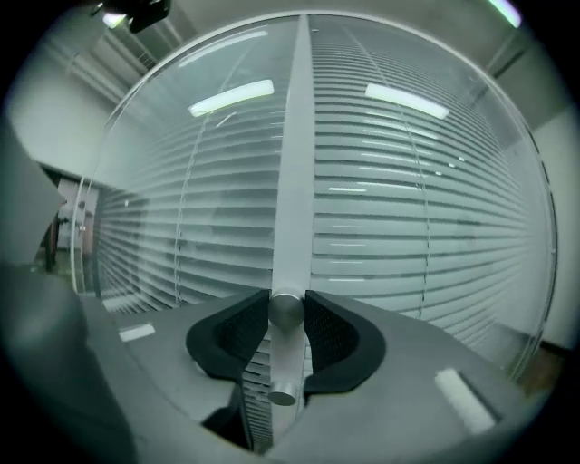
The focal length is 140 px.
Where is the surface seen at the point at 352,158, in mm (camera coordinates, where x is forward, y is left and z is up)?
(143, -73, 85)

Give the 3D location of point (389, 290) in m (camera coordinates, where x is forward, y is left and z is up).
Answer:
(0.124, -0.108, -0.067)

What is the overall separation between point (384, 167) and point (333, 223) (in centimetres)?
9.6

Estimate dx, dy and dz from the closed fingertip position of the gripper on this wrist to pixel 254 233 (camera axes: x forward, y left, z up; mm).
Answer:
(54, 36, 49)

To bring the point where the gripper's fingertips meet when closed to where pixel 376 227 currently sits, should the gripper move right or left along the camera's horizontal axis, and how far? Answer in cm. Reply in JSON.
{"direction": "right", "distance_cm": 10.0}

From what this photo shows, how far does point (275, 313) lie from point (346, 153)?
0.183 m

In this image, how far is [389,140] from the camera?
13.9cm

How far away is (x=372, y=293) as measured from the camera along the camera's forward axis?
0.128 m

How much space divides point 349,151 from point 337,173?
0.115 feet

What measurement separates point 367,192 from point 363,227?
40mm

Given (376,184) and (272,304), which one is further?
(376,184)

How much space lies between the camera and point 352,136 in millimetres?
147

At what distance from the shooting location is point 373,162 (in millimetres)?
140

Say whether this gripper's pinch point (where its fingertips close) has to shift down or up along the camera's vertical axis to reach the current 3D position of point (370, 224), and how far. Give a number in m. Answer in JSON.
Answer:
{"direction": "up", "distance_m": 0.059}

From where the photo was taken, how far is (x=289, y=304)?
0.334 feet

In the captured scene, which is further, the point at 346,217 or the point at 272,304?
the point at 346,217

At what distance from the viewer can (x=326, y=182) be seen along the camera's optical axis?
0.146 m

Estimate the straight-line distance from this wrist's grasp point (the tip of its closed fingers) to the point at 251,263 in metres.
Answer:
0.066

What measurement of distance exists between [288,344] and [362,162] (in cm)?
20.4

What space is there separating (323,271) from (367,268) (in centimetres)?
4.7

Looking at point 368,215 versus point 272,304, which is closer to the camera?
point 272,304

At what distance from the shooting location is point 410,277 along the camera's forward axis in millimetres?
122

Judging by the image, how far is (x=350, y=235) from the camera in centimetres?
13.7

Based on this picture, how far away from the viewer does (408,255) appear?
12.6 centimetres

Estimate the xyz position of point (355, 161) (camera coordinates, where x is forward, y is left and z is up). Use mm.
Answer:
(144, -77, 81)
